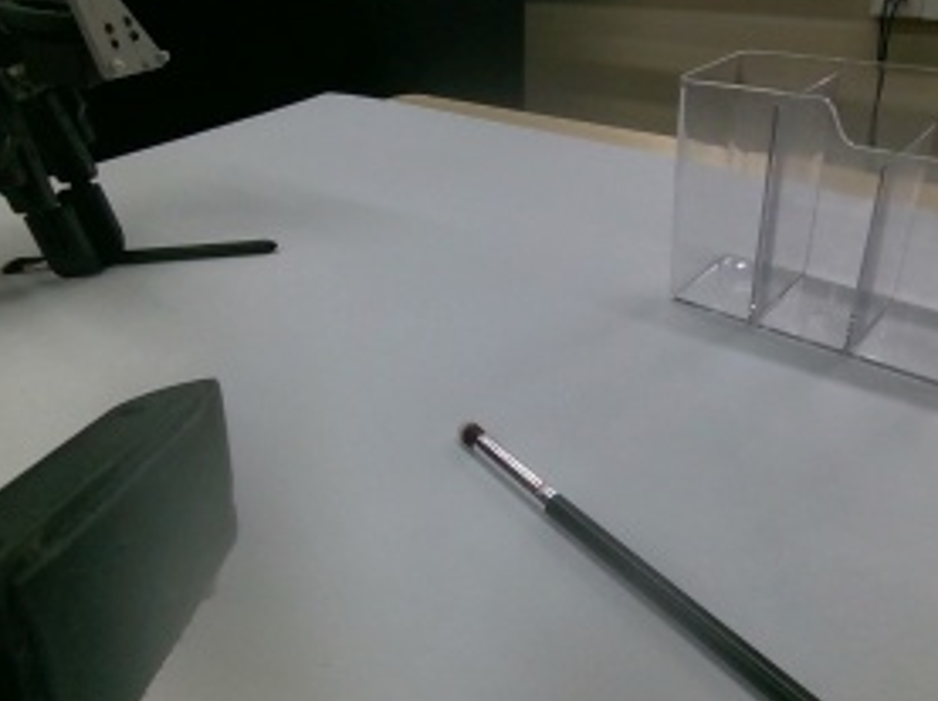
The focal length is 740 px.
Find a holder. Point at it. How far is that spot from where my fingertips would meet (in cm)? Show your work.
Where the fingertips would meet: pixel (578, 396), depth ≈ 11.2 cm
Holder: pixel (858, 164), depth ≈ 26.0 cm
Forward = object depth − fingertip depth = 26.0 − 11.2 = 14.8 cm
Right of the fingertips ≈ 11.1 cm
Down from the fingertips ≈ -7.4 cm
Total distance = √(forward² + right² + down²) = √(14.8² + 11.1² + (-7.4)²) = 19.9 cm
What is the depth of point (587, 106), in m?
1.735
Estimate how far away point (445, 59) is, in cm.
128.4
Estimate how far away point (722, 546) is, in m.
0.220
